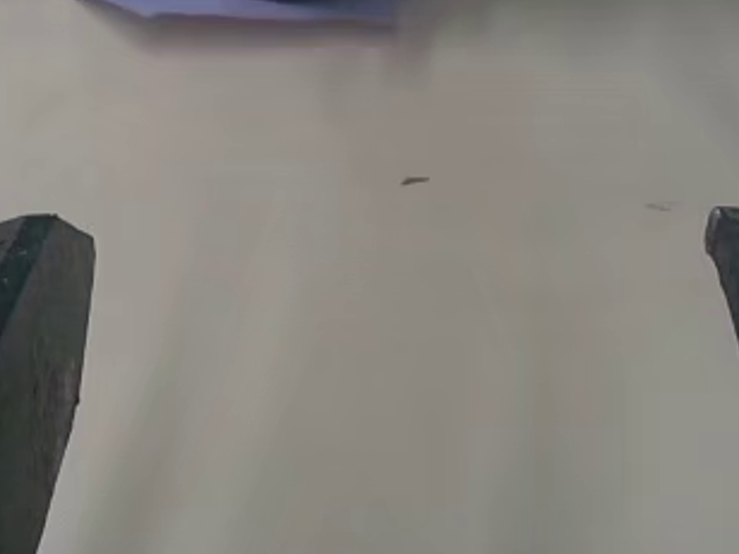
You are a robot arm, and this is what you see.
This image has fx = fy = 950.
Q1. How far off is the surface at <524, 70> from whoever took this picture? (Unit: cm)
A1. In camera coordinates, the surface at <524, 70> has a depth of 26.9 centimeters.

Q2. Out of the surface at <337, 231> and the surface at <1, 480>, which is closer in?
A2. Between the surface at <1, 480> and the surface at <337, 231>, the nearer to the camera turns out to be the surface at <1, 480>.

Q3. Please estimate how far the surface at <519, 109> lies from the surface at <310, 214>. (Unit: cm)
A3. Straight-line distance, the surface at <519, 109> to the surface at <310, 214>: 6.7 centimeters.

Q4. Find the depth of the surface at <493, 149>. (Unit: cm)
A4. The distance from the camera to the surface at <493, 149> is 25.3 centimeters.

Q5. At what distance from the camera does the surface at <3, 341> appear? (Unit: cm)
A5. From the lens, the surface at <3, 341> is about 7.1 centimeters away.

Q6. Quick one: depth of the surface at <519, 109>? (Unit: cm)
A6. The camera is separated from the surface at <519, 109> by 26.1 centimeters.

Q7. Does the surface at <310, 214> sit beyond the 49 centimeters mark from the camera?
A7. No

